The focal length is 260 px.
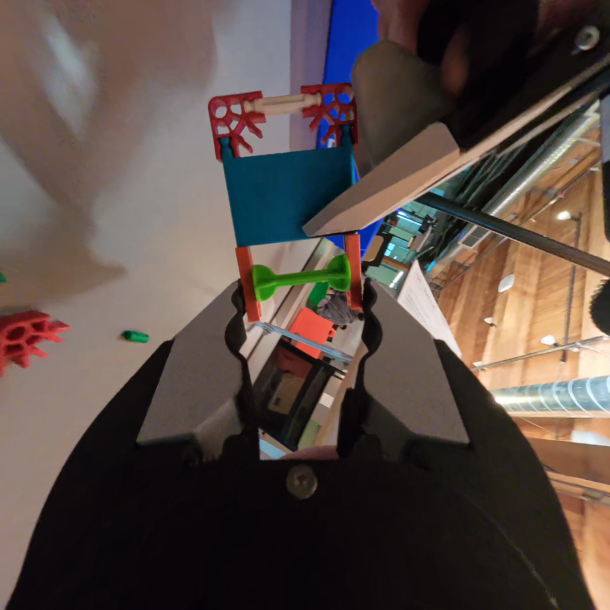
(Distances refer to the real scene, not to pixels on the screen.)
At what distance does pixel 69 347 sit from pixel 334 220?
0.143m

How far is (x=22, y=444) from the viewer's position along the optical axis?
0.128 m

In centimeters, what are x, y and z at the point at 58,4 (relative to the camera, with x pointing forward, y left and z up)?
(7.5, 7.2, 8.8)

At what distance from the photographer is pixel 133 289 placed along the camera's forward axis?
0.485 ft

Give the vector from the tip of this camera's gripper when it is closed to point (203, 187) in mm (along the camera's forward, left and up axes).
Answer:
(9, 65, 59)

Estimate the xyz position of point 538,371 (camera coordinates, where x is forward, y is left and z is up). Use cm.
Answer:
(317.0, -289.4, -82.4)

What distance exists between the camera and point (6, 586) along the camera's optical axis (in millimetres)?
162

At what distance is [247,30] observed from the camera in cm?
13.8

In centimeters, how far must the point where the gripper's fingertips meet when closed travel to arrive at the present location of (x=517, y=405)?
292.8

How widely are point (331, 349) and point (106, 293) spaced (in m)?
0.253

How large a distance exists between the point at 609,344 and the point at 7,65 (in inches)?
139.07

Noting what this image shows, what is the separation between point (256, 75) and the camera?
0.522ft

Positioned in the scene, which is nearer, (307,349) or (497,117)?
(497,117)

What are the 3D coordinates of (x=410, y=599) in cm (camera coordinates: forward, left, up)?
(3.7, -1.5, -4.3)

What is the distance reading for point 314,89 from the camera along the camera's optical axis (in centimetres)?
10.5

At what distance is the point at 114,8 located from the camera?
0.282 ft

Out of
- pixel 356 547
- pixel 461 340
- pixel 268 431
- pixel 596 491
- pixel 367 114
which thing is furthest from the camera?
pixel 461 340

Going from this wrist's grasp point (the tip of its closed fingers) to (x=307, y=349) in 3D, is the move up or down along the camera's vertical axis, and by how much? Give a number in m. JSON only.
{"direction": "down", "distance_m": 0.326}

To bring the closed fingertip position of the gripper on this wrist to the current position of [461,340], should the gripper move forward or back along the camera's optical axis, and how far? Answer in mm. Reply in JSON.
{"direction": "forward", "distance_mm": 4748}

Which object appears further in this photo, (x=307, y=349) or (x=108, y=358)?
(x=307, y=349)

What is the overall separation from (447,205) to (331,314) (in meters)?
1.527

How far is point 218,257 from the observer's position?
0.215 meters

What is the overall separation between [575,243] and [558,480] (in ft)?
9.608

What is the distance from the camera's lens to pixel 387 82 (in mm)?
100

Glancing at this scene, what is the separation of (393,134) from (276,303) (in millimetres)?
368

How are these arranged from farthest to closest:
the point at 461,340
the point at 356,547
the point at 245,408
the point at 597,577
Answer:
the point at 461,340 → the point at 597,577 → the point at 245,408 → the point at 356,547

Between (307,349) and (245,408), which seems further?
(307,349)
